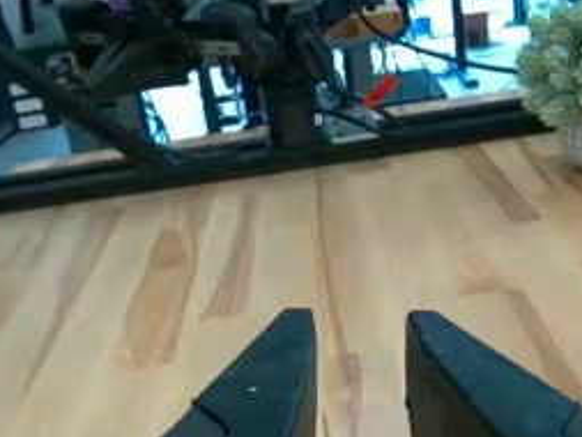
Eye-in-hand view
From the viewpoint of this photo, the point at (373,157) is 0.756 metres away.
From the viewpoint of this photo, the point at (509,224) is 0.561 metres away.
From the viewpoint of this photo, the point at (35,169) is 0.865 metres away.
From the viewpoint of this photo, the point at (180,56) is 0.593 metres away.
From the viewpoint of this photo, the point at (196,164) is 0.757 metres away.
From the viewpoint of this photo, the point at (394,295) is 0.488 metres away.
